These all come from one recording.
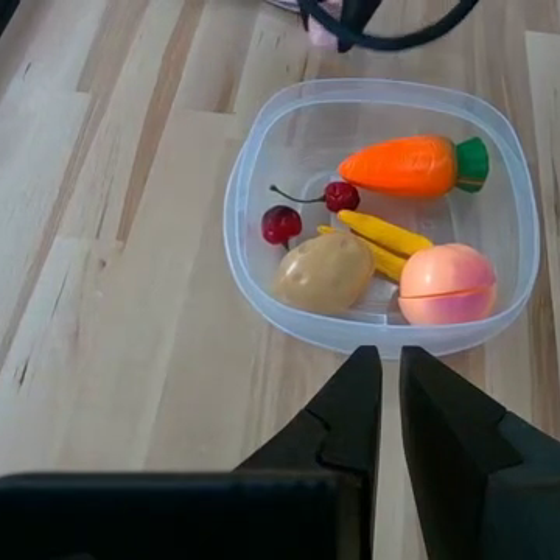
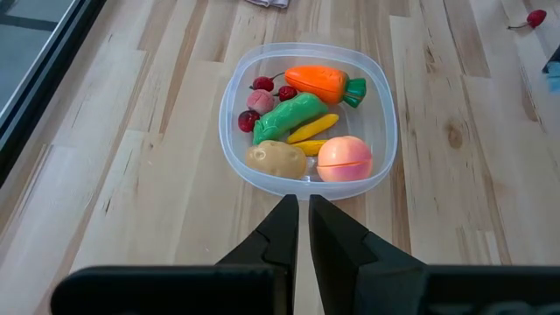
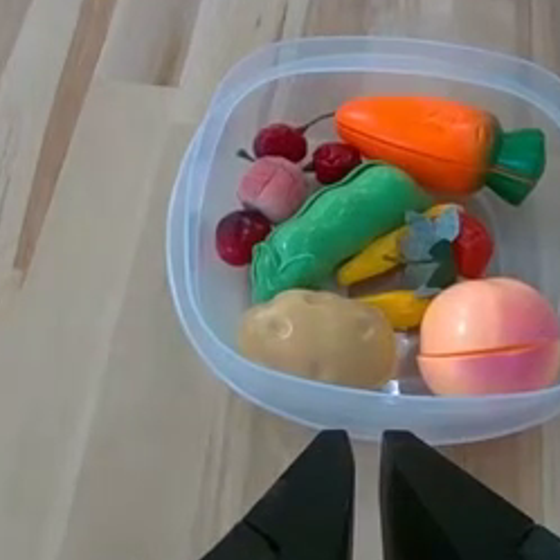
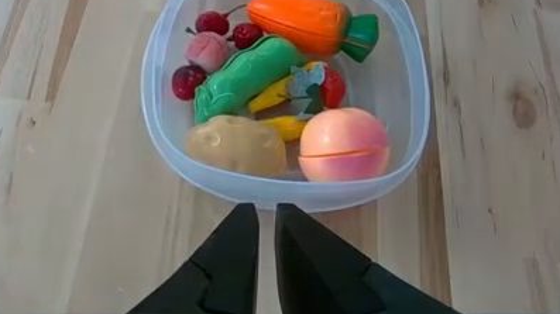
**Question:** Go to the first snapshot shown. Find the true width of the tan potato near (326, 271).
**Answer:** approximately 4.7 centimetres

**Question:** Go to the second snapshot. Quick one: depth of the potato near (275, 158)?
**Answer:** approximately 27.1 centimetres

